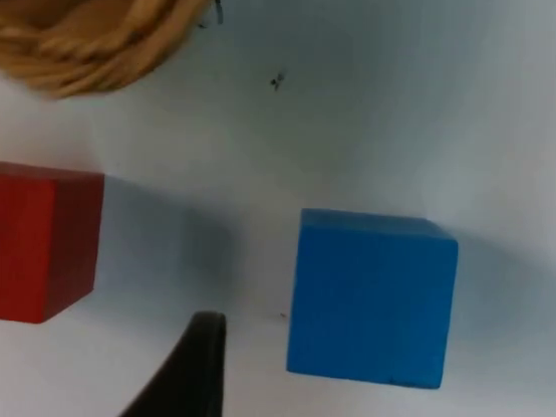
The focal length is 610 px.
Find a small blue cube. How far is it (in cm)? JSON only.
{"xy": [375, 276], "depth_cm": 19.5}
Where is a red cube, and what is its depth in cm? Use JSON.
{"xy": [14, 228], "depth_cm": 20.4}
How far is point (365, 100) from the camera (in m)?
0.241
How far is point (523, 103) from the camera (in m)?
0.235
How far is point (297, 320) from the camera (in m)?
0.198
